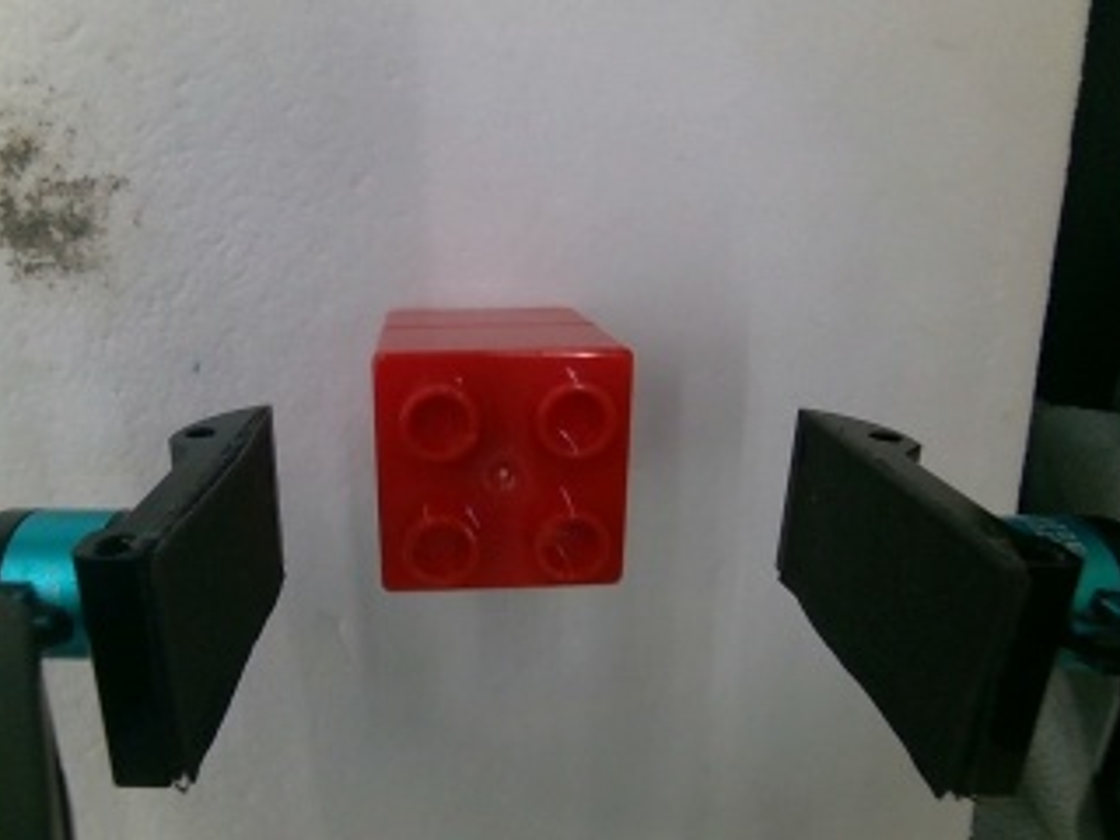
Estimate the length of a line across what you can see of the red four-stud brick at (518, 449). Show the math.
Actual span ≈ 3.0 cm
Edges: (376, 449), (628, 449)
Span in the image = 628 - 376 = 252 px
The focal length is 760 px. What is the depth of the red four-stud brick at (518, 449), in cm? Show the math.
Distance from the camera = focal length × actual span / span in the image = 760 × 3.0 / 252 = 9.0 cm
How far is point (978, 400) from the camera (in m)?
0.132
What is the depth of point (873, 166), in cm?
12.2
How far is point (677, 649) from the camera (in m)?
0.142
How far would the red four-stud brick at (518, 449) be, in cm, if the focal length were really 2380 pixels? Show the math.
Distance from the camera = focal length × actual span / span in the image = 2380 × 3.0 / 252 = 28.3 cm
